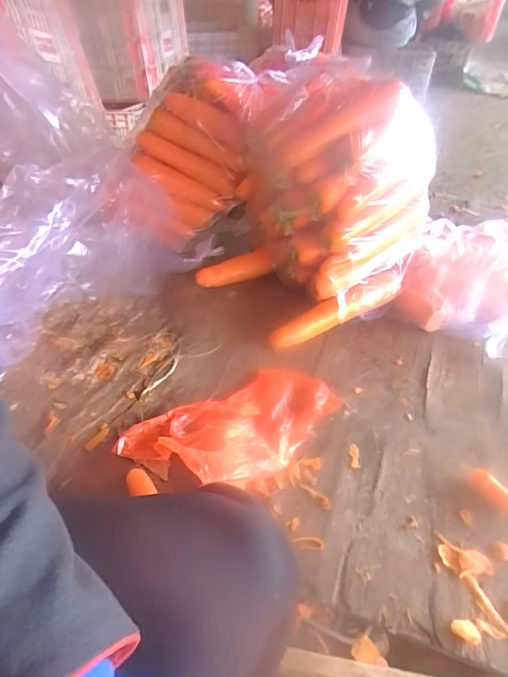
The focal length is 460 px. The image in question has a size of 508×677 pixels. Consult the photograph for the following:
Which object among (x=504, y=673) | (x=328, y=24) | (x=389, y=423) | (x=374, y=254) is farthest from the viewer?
(x=328, y=24)

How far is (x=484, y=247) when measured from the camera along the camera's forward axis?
751mm

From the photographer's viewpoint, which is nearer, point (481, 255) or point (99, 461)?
point (99, 461)

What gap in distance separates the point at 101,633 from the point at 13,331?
1.749 feet

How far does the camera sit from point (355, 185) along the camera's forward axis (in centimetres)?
64.1

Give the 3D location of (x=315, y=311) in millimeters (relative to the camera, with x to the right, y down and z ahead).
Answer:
(98, -43, 722)

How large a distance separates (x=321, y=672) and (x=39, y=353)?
0.530 metres

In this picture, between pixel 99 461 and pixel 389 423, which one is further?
pixel 389 423

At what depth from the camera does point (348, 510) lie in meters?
0.520

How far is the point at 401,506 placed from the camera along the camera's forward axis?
0.530 metres

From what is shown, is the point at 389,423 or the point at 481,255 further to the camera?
the point at 481,255

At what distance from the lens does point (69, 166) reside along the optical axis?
688 millimetres

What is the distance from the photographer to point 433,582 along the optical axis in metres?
0.468

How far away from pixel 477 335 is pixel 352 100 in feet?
1.305

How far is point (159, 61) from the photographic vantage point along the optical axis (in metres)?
1.443

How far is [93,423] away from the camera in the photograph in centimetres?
58.7

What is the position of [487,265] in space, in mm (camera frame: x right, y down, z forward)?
(370, -117, 727)

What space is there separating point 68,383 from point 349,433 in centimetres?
38.5

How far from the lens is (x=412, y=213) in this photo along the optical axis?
0.699 meters

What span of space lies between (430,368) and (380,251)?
0.192 metres

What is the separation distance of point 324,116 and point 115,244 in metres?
0.378

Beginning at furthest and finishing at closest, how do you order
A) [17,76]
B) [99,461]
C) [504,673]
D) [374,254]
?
1. [17,76]
2. [374,254]
3. [99,461]
4. [504,673]

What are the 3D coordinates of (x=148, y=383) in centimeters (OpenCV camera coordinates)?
(-14.6, 6.3, 63.6)
